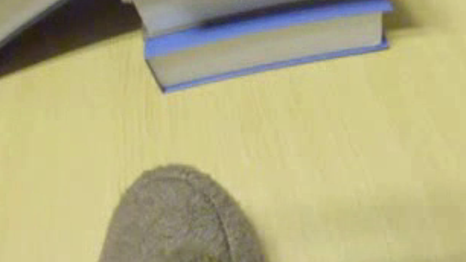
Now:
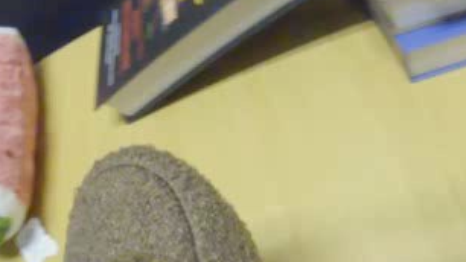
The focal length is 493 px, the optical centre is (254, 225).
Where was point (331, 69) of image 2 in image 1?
[93, 75]
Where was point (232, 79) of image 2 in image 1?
[7, 79]
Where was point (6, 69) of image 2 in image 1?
out of view
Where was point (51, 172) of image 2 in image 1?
out of view
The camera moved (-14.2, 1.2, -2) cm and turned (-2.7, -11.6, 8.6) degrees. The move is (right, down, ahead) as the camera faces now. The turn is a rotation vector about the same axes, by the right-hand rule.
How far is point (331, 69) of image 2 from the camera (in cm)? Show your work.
Same point in image 1: (93, 75)
Lens distortion: too large to triangulate
Depth by eye ≈ 39.6 cm
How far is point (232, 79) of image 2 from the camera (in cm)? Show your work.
Same point in image 1: (7, 79)
Lens distortion: too large to triangulate
Depth by eye ≈ 43.3 cm
